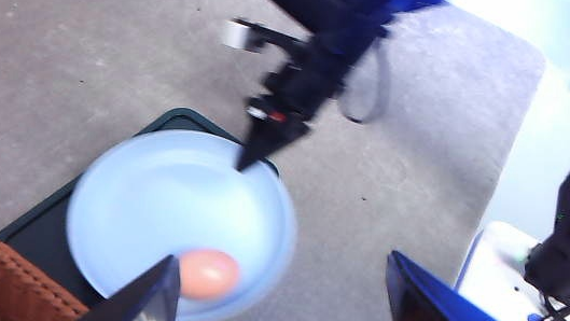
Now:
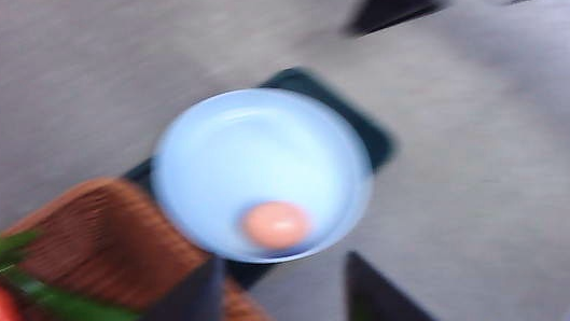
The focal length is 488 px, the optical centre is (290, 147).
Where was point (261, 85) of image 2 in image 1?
[144, 128]
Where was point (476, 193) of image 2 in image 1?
[356, 215]
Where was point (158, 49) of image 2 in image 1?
[31, 98]
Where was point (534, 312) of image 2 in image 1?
hidden
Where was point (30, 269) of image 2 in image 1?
out of view
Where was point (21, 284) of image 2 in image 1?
out of view
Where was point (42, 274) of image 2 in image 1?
out of view
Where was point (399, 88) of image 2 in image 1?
hidden
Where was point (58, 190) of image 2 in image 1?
out of view
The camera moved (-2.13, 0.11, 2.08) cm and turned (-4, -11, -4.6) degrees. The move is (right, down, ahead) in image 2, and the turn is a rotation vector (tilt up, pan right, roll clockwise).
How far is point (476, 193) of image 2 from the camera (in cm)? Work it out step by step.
Same point in image 1: (356, 215)
Lens distortion: small
Corrected for the turn = (356, 215) rotated by (4, 11, 4.6) degrees = (450, 192)
Parallax in x = 450 - 476 = -26 px
Pixels from centre = 450 - 290 = 160 px
Depth = (focal length · move right - pixels from centre · move ahead) / parallax = (488 · (-2.13) - 160 · 2.08) / (-26) = (-1039.44 - 332.8) / (-26) = -1372.24 / (-26) = 52.8 cm
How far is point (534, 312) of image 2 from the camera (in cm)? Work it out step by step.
Same point in image 1: hidden, so can't triangulate
Depth by eye ≈ 45.7 cm
